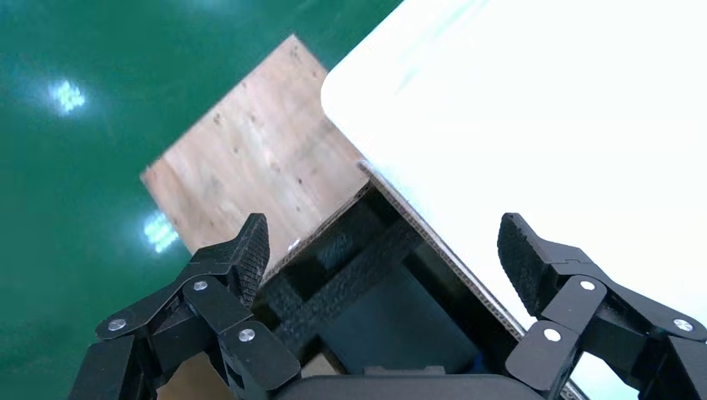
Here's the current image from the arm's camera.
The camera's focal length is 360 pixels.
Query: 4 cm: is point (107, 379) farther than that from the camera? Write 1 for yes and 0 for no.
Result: 1
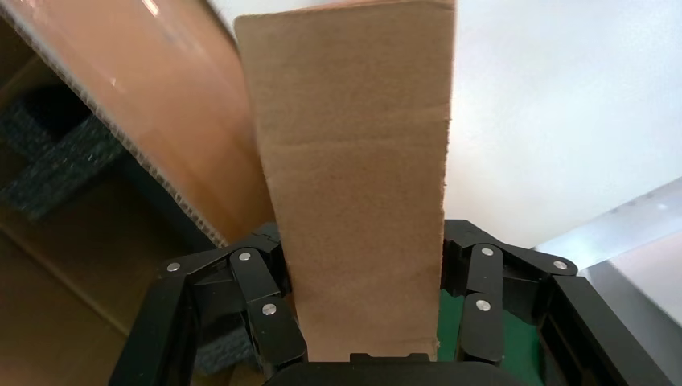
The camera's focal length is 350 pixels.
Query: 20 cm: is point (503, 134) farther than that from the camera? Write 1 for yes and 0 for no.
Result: 1
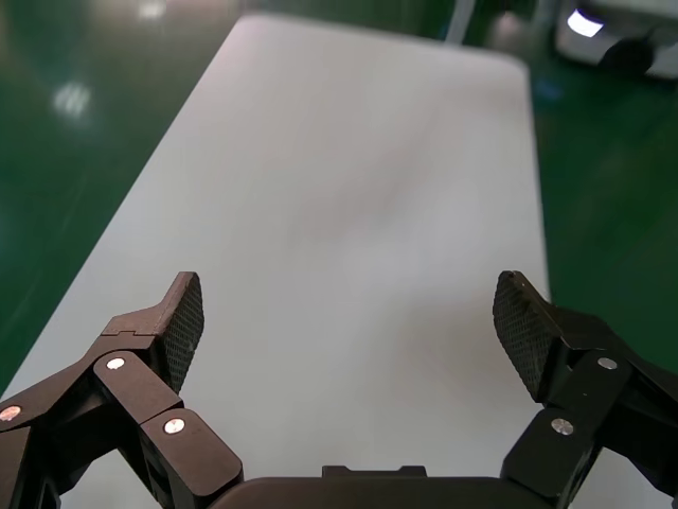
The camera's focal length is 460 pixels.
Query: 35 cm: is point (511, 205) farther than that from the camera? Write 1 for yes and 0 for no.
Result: 1
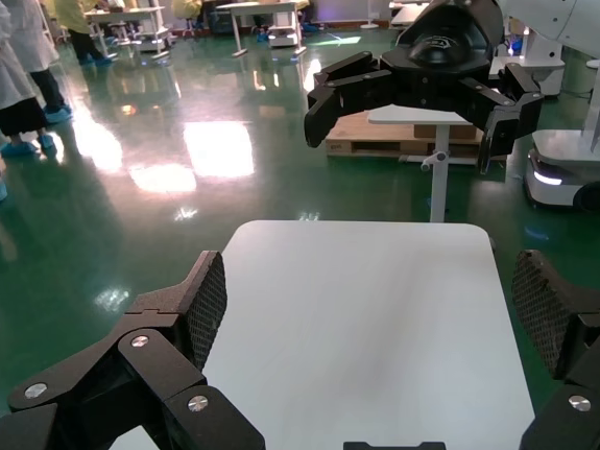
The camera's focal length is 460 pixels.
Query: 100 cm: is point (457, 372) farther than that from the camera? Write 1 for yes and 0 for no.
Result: 0
